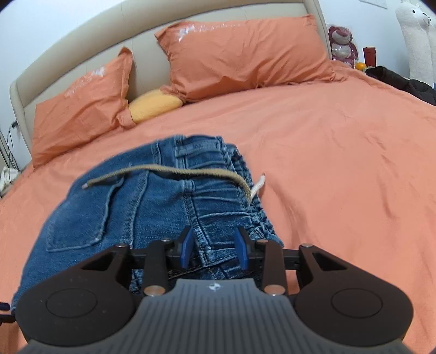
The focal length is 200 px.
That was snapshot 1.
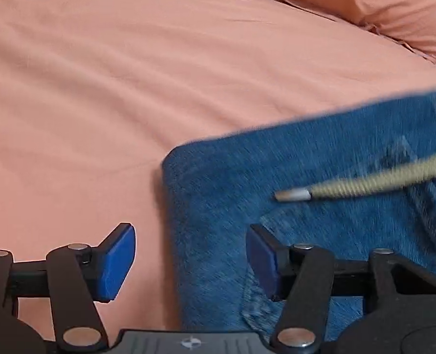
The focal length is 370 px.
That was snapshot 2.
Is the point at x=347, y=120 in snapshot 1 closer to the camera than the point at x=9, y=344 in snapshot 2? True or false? false
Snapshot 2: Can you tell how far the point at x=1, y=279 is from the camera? 0.078 meters
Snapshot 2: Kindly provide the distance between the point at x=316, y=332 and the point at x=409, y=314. 0.021 meters
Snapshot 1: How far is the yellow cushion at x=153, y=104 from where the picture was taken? 0.680 meters
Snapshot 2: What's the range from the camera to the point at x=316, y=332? 0.067 meters
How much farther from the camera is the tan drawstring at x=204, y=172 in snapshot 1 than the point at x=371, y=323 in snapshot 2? 0.125 meters
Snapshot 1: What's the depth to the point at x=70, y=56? 0.714 meters
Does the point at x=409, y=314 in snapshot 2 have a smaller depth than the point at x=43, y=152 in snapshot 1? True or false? true
